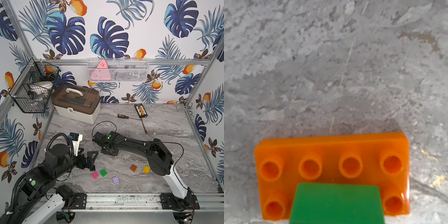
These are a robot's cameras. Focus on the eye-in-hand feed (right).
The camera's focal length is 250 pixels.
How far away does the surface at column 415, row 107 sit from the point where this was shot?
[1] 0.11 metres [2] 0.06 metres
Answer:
1
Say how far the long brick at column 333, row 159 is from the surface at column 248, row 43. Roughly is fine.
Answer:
0.06 metres
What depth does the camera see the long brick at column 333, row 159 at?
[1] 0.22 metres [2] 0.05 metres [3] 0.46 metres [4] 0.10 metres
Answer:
4
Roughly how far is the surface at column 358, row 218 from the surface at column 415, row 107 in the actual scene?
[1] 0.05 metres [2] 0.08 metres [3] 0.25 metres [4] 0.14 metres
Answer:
1
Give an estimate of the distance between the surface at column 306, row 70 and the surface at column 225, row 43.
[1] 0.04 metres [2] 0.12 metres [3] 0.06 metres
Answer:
1
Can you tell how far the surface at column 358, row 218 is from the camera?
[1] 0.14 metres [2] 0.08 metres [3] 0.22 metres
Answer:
2
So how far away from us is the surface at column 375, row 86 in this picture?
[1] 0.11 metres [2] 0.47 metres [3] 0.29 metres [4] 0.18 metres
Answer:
1
